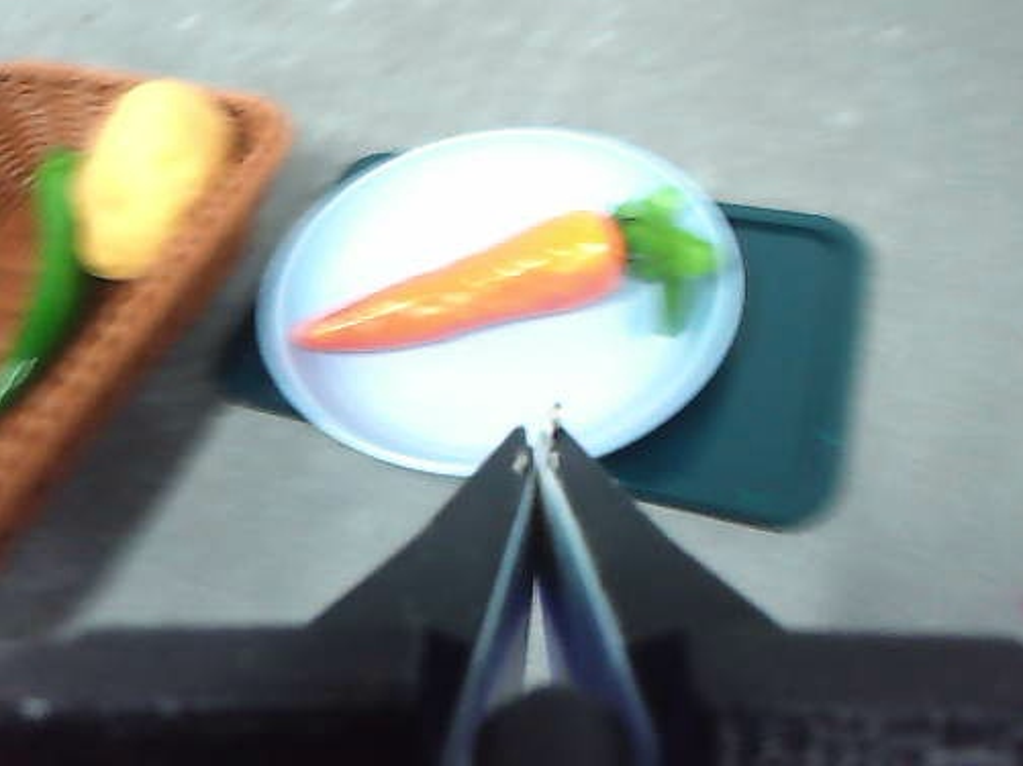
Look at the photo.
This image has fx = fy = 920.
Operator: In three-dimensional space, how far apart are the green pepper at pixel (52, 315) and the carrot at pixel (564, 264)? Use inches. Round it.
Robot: Close to 9 in.
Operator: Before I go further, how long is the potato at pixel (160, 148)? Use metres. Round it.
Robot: I'd guess 0.10 m.
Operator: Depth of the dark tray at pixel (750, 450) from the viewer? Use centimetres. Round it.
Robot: The camera is 36 cm from the dark tray at pixel (750, 450).
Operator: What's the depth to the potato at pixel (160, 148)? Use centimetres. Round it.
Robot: The potato at pixel (160, 148) sits about 41 cm away.
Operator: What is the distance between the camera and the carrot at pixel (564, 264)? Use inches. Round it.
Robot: 15 in or so.
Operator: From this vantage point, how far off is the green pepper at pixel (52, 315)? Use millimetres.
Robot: 390 mm or so.
